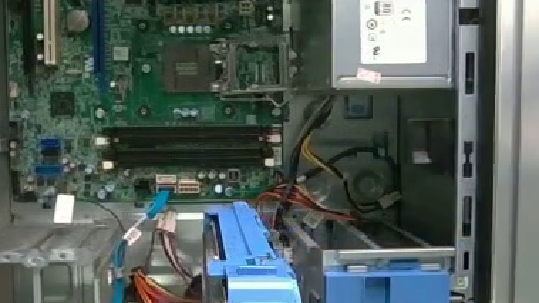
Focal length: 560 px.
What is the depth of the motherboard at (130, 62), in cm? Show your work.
True size ≈ 24.4 cm
Edges: (9, 62), (290, 62)
Size in the image = 290 - 9 = 281 px
Depth = focal length × true size / size in the image = 560 × 24.4 / 281 = 48.6 cm
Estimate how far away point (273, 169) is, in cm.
50.4
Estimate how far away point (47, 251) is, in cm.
37.9
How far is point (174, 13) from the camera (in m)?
0.492
